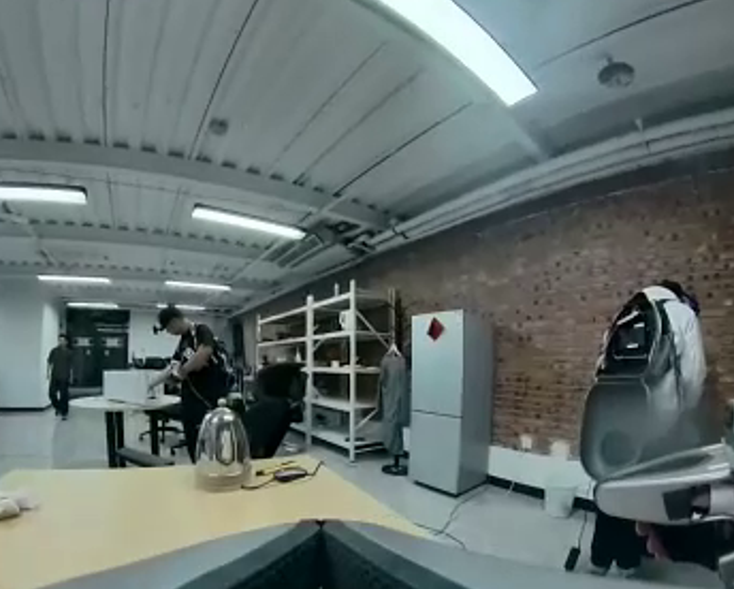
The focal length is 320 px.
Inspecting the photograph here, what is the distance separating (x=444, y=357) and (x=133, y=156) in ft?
9.836

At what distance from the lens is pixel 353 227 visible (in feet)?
13.265

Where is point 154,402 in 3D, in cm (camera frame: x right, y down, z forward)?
(-166.8, 79.7, 208.0)

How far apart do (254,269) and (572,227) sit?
432.6 centimetres

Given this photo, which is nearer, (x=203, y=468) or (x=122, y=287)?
(x=203, y=468)

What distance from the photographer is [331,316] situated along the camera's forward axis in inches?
175.28

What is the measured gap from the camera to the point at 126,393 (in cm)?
201.1

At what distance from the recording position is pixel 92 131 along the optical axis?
1.887 m

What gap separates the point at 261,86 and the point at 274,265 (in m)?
3.250

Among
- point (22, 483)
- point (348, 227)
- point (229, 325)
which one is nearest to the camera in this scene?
point (22, 483)

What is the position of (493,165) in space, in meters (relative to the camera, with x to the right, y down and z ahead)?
(1.147, -1.183, 2.892)

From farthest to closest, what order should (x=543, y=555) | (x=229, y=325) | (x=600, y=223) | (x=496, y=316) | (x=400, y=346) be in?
(x=229, y=325), (x=400, y=346), (x=496, y=316), (x=600, y=223), (x=543, y=555)

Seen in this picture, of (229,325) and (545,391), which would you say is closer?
(545,391)

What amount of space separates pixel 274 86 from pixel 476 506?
3.274 metres

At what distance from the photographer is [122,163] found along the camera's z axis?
213.1 centimetres

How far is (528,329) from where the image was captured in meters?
2.648

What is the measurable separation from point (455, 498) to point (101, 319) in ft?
18.695

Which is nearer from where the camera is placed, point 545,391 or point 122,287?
point 545,391

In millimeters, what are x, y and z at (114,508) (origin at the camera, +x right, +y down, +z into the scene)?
(-543, 445, 457)

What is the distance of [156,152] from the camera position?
2.332 meters

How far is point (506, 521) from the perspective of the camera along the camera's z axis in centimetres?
180.6

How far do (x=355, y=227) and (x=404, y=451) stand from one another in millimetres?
2658

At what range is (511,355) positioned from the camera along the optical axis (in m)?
2.717
